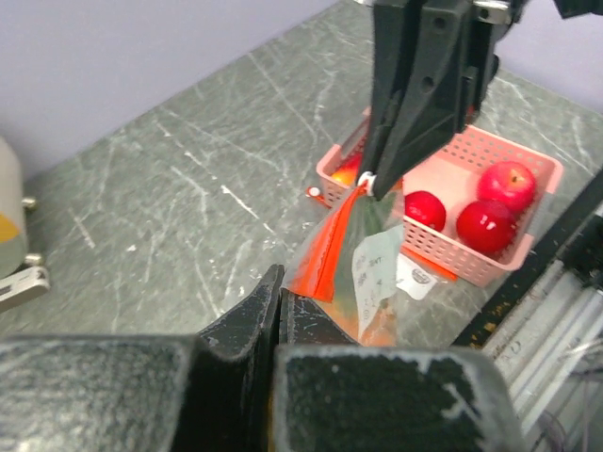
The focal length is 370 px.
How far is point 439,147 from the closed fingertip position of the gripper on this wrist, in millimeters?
175

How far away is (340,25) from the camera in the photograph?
2.886ft

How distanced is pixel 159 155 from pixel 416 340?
543mm

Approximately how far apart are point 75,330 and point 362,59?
29.26 inches

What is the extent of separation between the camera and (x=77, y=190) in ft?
2.152

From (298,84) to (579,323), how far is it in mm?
638

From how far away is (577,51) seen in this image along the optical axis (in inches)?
27.00

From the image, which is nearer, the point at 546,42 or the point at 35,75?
the point at 35,75

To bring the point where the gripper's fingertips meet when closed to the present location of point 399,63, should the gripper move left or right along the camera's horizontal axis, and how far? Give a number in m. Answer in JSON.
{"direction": "right", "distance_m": 0.061}

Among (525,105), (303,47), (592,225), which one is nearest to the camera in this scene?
(592,225)

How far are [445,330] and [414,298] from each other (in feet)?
0.187

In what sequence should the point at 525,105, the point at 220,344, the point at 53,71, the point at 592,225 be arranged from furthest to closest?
1. the point at 525,105
2. the point at 53,71
3. the point at 592,225
4. the point at 220,344

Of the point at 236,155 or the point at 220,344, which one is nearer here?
the point at 220,344

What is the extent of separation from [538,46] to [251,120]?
0.592m

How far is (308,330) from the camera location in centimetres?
8.2

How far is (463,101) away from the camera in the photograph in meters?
0.249

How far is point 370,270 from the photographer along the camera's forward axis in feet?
0.777

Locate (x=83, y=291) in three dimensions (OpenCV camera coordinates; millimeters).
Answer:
(-327, 94, 550)

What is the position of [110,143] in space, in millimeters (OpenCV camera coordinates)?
(-370, -166, 713)

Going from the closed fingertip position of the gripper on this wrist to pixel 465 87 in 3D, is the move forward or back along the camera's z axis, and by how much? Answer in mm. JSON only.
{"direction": "forward", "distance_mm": 90}

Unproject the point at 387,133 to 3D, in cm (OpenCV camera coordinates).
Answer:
(6.0, -6.6, 25.5)

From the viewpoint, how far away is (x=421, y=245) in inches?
20.23

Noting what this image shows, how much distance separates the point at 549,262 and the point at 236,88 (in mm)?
654

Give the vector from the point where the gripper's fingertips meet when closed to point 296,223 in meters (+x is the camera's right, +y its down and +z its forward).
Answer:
(-0.008, -0.027, 0.441)

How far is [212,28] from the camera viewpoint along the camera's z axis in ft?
2.442

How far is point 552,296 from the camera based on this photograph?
1.651 feet

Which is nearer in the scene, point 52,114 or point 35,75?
point 35,75
